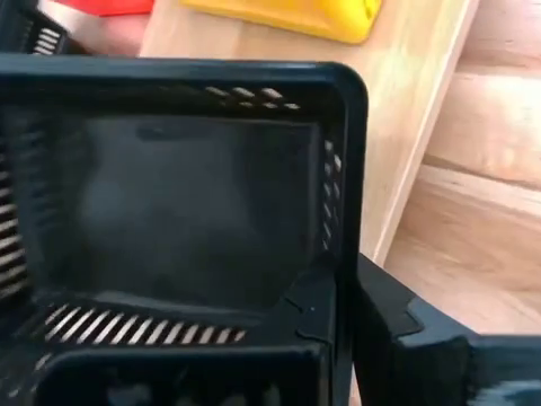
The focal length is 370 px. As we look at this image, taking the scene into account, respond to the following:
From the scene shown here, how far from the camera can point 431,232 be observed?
6.66 inches

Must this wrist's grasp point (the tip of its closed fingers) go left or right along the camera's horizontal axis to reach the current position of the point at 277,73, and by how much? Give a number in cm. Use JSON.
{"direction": "left", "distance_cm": 1.9}

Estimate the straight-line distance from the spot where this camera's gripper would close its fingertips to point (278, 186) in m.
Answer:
0.051

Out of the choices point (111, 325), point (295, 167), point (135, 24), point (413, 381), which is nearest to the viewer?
point (413, 381)

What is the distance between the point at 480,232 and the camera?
15.6cm

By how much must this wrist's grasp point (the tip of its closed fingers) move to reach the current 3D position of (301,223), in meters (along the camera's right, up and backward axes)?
(-0.008, 0.010, -0.042)

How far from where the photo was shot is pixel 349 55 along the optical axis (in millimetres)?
163

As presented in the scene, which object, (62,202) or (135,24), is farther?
(135,24)

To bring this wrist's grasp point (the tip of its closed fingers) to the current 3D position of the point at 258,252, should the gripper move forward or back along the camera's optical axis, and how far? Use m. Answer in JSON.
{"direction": "forward", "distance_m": 0.050}

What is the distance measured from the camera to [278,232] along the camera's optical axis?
0.502 feet

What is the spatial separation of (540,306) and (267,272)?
11.4 centimetres

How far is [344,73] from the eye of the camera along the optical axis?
0.077 metres

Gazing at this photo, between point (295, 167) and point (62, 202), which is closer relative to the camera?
point (295, 167)

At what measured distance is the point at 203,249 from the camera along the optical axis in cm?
16.3

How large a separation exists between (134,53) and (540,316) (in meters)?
0.349

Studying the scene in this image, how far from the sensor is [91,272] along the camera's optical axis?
6.99 inches

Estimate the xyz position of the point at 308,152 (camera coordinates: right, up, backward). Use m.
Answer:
(0.015, 0.019, -0.141)

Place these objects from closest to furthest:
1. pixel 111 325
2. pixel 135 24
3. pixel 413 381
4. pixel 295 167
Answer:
1. pixel 413 381
2. pixel 295 167
3. pixel 111 325
4. pixel 135 24

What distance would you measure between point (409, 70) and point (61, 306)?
0.613ft

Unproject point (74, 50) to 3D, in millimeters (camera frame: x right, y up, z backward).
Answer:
(-199, 157, -394)

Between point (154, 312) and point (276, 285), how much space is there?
5.7 cm

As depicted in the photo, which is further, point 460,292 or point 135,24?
point 135,24

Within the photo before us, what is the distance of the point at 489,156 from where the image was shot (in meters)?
0.157

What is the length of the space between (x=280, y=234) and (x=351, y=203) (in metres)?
0.070

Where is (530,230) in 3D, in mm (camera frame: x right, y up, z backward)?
(110, -12, -145)

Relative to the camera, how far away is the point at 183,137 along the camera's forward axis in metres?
0.152

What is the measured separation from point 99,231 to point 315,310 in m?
0.134
